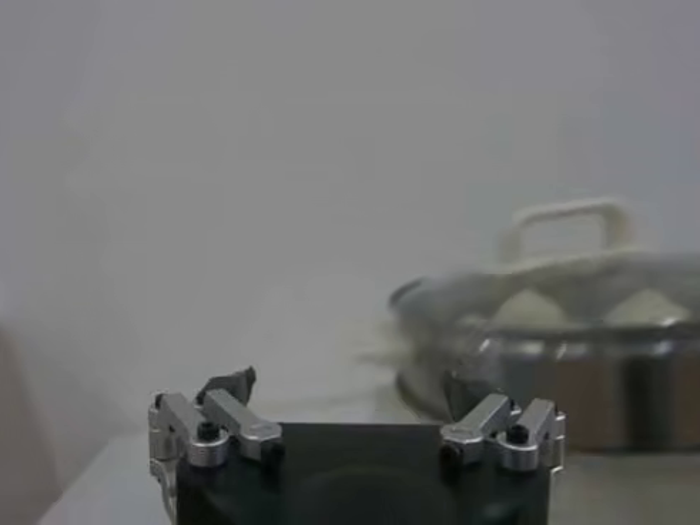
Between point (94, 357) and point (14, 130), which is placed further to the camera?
point (94, 357)

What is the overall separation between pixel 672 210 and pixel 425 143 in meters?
0.328

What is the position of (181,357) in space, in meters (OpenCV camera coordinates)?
(-0.218, 0.122, 0.597)

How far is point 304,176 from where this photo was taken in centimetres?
56.7

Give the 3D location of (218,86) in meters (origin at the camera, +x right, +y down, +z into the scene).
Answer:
(-0.152, -0.203, 0.536)

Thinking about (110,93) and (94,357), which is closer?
(110,93)

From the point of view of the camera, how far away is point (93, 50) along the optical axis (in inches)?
20.22

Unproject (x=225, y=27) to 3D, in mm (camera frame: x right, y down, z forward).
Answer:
(-141, -265, 524)

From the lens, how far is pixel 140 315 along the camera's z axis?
580 millimetres

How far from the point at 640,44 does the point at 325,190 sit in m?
0.411

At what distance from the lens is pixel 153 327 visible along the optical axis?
23.04 inches

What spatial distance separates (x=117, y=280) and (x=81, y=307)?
0.058 metres

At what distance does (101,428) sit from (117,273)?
21.4 cm

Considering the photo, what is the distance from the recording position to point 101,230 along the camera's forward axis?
555 mm

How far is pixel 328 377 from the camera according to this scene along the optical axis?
2.050ft

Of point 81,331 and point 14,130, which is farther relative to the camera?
point 81,331

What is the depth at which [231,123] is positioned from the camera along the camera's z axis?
0.546m

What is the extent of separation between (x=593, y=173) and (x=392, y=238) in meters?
0.262

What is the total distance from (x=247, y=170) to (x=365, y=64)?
0.186 m

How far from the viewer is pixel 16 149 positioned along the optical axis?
20.69 inches

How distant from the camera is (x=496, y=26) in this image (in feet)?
1.805
